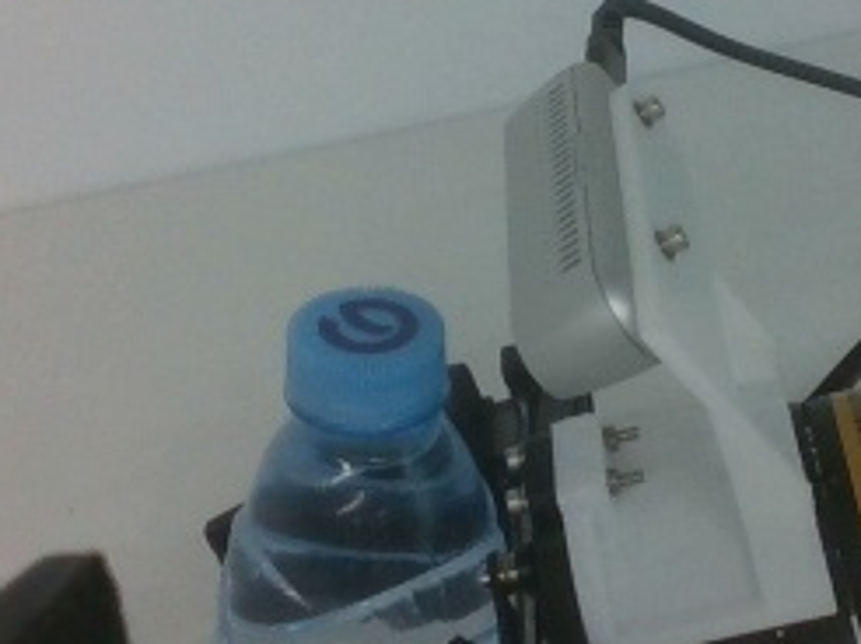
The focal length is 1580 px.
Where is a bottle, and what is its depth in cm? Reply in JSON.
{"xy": [362, 540], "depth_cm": 31.4}
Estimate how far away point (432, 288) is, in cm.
63.0
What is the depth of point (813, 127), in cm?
76.0
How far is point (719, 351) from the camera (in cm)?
28.8
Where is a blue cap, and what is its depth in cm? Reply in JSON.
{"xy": [362, 383], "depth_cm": 31.1}
